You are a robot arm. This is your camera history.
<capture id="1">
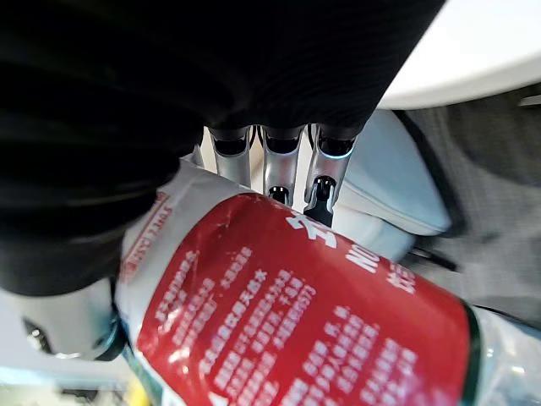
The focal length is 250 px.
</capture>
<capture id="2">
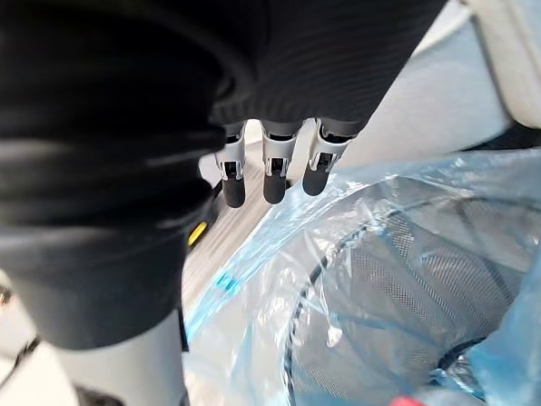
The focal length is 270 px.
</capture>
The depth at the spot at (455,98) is 29.9 centimeters.
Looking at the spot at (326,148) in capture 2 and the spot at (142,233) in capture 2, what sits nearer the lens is the spot at (142,233) in capture 2.
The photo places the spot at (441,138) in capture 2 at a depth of 35.0 centimeters.
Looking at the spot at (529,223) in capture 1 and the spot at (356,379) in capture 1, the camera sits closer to the spot at (356,379) in capture 1.
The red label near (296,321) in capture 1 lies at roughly 6.6 centimeters from the camera.
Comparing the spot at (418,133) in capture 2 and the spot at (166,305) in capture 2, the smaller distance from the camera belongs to the spot at (166,305) in capture 2.
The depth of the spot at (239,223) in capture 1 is 8.0 centimeters.
